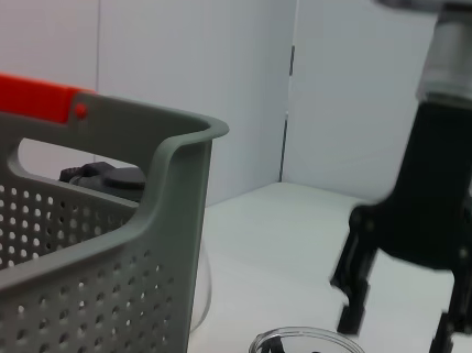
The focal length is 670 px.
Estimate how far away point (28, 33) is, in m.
0.561
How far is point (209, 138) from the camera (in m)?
0.326
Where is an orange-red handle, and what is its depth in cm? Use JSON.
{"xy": [1, 92], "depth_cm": 44.1}
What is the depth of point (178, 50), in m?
0.745
